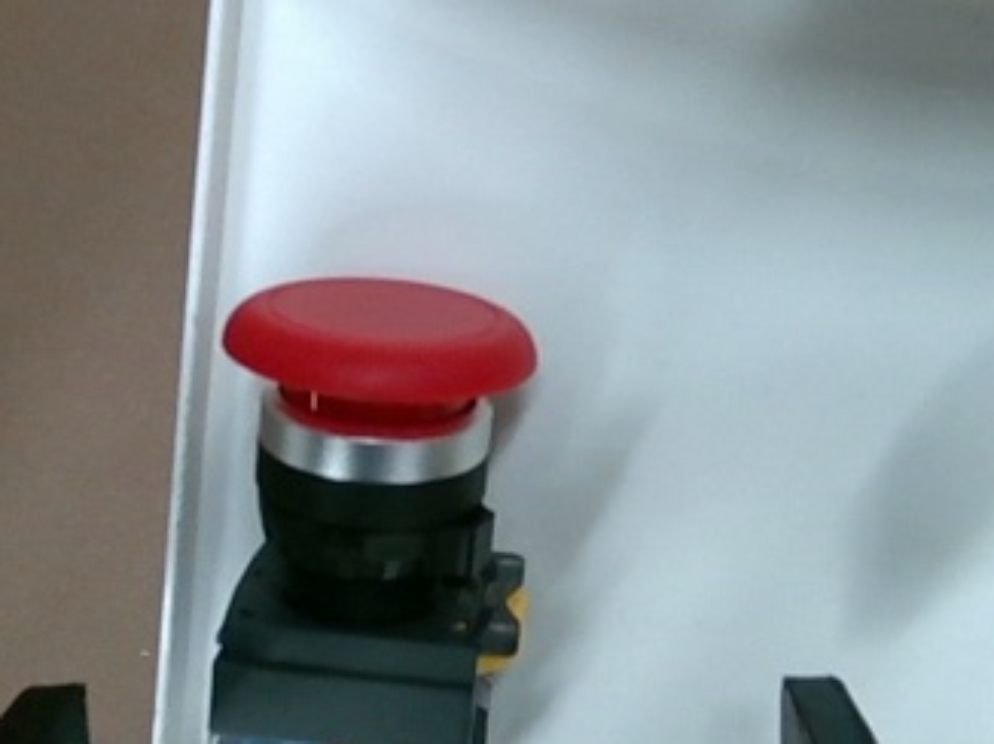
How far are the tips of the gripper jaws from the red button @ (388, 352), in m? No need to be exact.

The red button @ (388, 352) is 0.06 m away.

